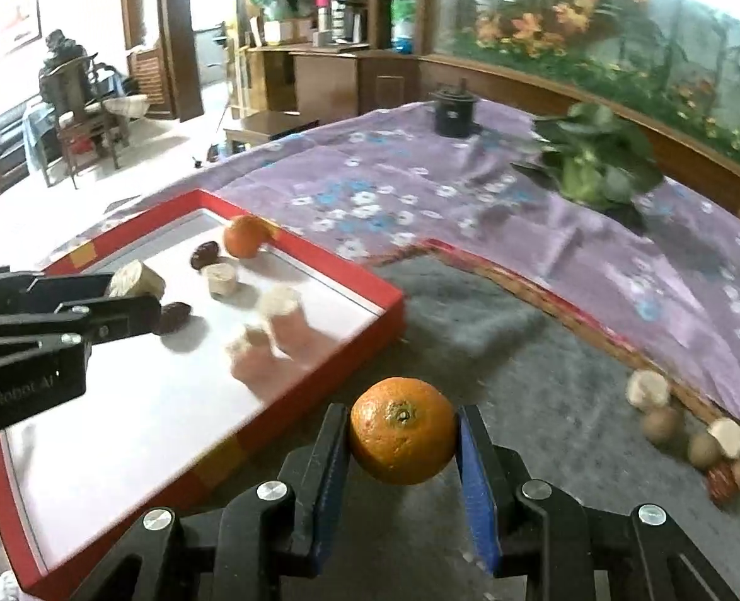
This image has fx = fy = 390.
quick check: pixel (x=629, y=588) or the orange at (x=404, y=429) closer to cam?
Looks like pixel (x=629, y=588).

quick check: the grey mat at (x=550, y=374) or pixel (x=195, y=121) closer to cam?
Looks like the grey mat at (x=550, y=374).

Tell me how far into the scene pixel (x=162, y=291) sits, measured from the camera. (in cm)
I'd say 16.4 cm.

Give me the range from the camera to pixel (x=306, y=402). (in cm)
That's 18.8 cm.

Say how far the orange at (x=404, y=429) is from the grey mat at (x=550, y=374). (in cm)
approx 15.1 cm

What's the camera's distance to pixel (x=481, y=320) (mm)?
About 245 mm.

